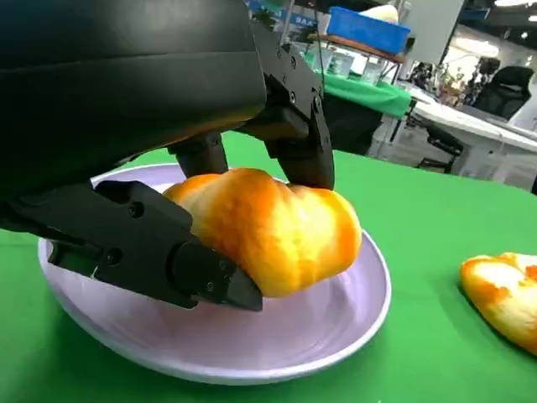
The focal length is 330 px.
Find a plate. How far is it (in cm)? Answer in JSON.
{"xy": [306, 331], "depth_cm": 17.1}
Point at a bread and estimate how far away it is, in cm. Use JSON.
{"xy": [294, 237], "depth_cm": 12.8}
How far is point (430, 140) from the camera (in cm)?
331.8
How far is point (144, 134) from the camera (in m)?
0.07
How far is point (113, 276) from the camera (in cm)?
8.2
